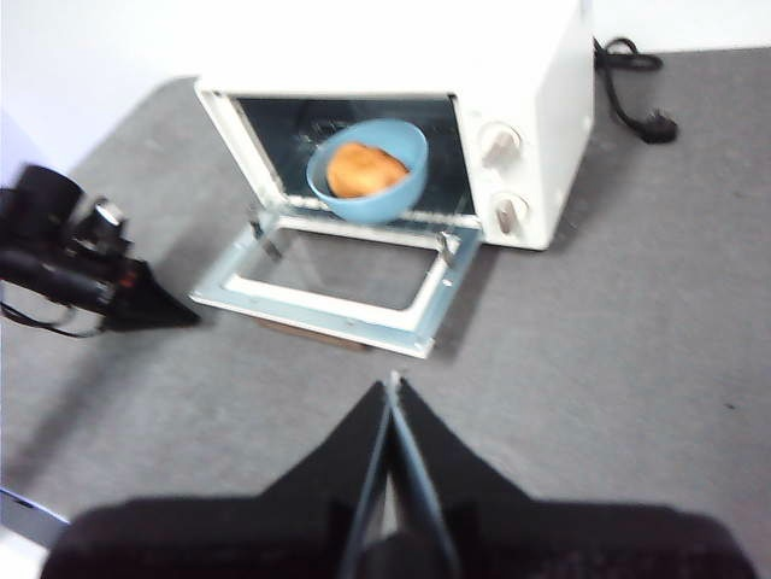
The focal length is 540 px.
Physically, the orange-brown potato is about 8 cm in length.
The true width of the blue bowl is 11 cm.
